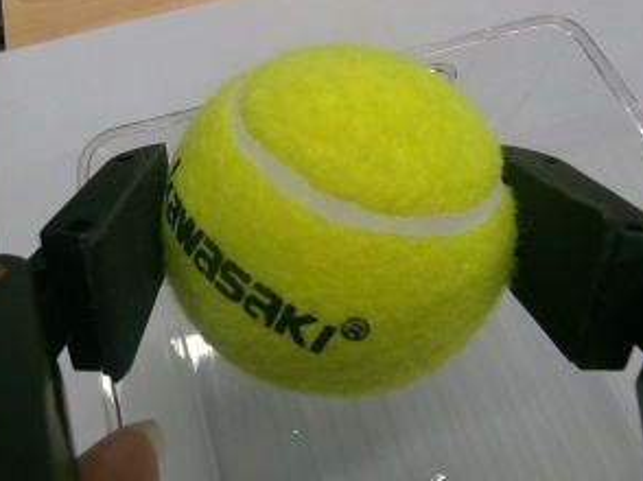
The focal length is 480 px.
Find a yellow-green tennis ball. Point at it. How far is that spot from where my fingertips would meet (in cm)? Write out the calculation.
Where the fingertips would meet: pixel (320, 198), depth ≈ 10.8 cm
Yellow-green tennis ball: pixel (340, 221), depth ≈ 7.7 cm
Forward = object depth − fingertip depth = 7.7 − 10.8 = -3.1 cm
Right of the fingertips ≈ 0.2 cm
Down from the fingertips ≈ 0.5 cm
Straight-line distance = √(forward² + right² + down²) = √((-3.1)² + 0.2² + 0.5²) = 3.1 cm
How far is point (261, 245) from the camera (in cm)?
8.0
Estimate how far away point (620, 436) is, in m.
0.168
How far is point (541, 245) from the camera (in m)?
0.092
